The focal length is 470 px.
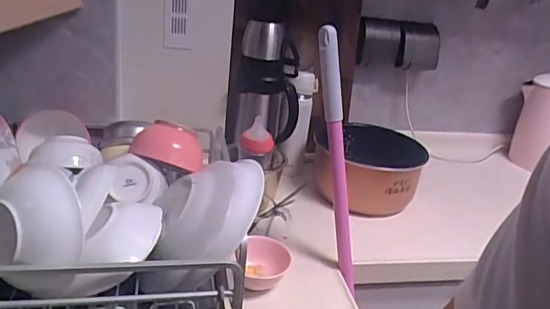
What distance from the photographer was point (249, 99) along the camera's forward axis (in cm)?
90.0

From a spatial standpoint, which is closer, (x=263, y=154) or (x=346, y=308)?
(x=346, y=308)

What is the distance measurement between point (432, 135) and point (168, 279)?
3.141 feet

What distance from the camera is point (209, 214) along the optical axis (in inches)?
22.37

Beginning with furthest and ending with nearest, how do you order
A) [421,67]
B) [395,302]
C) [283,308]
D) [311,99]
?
[421,67] → [311,99] → [395,302] → [283,308]

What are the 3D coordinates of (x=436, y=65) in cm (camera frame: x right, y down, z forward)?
(41.4, -22.8, 121.3)

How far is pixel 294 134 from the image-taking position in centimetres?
98.1

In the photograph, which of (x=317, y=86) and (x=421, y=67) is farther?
(x=421, y=67)

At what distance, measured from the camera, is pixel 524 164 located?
4.019ft

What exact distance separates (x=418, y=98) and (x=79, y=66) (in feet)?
2.739

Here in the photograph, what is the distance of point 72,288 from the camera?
1.704 ft

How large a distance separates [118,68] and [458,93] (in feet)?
2.881

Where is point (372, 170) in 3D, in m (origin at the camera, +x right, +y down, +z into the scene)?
(0.177, 0.030, 0.860)

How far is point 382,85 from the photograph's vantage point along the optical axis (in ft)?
3.924

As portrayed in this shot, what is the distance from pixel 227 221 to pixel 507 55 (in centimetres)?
101.2

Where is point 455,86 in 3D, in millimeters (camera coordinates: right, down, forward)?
(479, -182, 1258)

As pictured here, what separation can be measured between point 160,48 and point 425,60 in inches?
26.82

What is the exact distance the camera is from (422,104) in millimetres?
1256

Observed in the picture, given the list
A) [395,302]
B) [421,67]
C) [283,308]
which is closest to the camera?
[283,308]

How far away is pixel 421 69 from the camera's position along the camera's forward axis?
1.209m

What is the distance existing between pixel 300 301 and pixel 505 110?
95.3 cm

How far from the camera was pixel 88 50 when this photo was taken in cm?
79.8

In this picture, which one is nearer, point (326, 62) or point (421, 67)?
point (326, 62)
